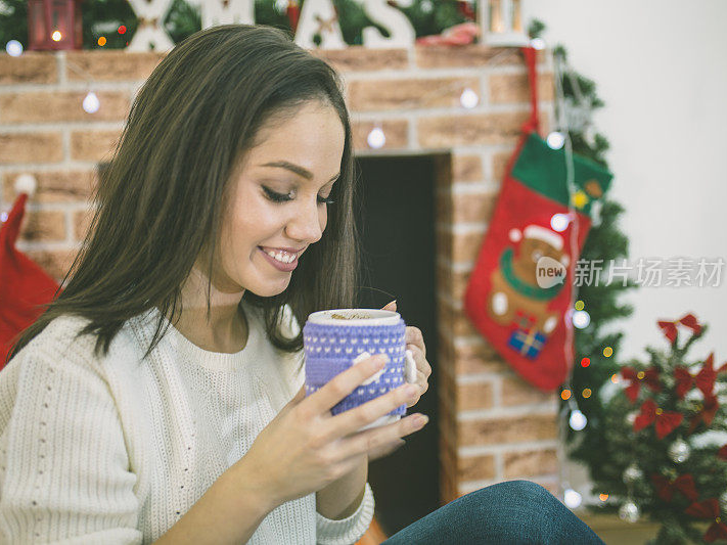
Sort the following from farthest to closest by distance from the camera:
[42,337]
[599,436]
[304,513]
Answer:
[599,436] → [304,513] → [42,337]

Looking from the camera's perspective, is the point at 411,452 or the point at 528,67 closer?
the point at 528,67

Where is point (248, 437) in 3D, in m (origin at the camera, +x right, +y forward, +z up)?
(-0.16, 0.86, -0.23)

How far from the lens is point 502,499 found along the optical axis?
89 centimetres

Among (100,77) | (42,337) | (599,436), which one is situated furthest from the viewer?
(599,436)

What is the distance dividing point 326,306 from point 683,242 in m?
1.46

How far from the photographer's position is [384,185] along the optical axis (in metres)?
1.82

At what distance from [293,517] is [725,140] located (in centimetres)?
181

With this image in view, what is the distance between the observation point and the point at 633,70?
6.17ft

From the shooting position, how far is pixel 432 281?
6.08 feet

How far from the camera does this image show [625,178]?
6.26 feet

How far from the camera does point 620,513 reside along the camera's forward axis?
5.04ft

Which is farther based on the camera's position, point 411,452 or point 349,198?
point 411,452

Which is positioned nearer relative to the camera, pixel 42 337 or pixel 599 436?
pixel 42 337

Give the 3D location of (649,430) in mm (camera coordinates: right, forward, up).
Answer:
(724, 1540, -401)

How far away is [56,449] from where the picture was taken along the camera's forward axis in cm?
63

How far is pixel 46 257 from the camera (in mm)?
1484

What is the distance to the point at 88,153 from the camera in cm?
149

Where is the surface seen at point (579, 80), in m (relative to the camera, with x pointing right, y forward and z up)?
(0.62, 1.75, 0.56)

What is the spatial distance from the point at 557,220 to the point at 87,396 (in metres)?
1.25

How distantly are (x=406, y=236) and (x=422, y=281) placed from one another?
5.8 inches

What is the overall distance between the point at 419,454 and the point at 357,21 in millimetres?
1281

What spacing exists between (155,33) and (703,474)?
1739mm
